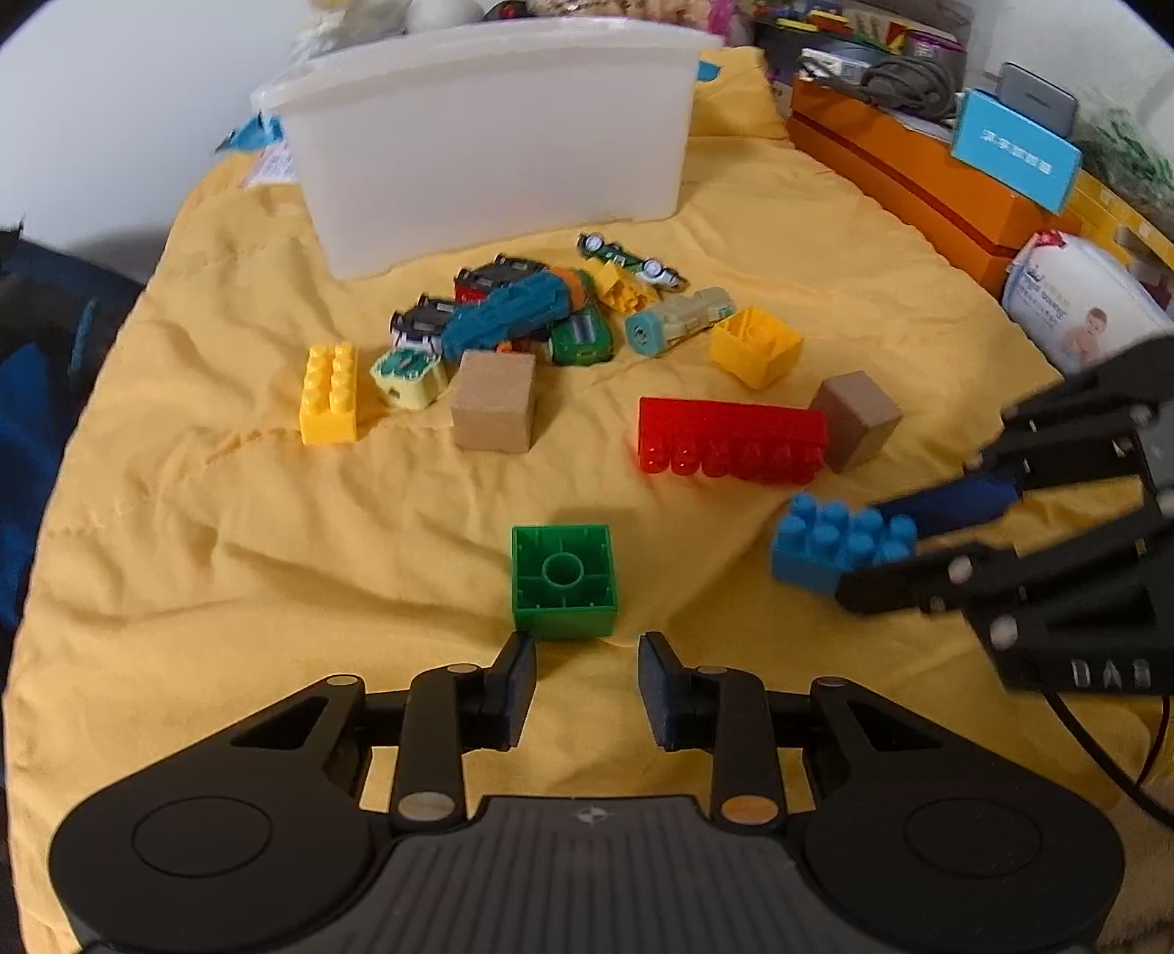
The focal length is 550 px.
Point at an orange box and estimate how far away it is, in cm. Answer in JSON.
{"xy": [916, 175], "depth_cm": 32.0}
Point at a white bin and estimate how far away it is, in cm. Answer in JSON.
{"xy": [483, 147], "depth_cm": 24.8}
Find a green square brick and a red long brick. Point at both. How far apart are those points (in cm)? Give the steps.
Green square brick: pixel (563, 579), depth ≈ 15.4 cm
Red long brick: pixel (729, 439), depth ≈ 19.8 cm
Offset across the image ≈ 7.6 cm
Depth offset = 19.8 − 15.4 = 4.4 cm
Distance = √(offset across the image² + depth offset²) = √(7.6² + 4.4²) = 8.8 cm
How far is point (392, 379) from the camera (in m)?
0.217
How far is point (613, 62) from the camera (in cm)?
22.1
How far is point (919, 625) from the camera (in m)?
0.169
